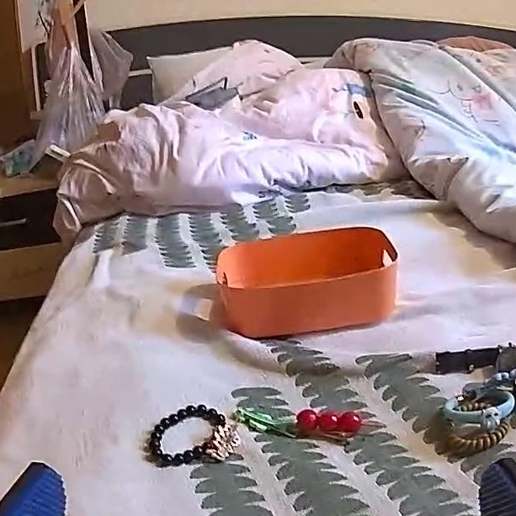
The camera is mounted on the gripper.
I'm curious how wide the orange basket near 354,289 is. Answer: Maybe 7.3 in.
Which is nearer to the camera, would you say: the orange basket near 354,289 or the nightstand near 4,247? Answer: Should be the orange basket.
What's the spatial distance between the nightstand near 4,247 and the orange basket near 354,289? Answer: Looks like 51.3 in.
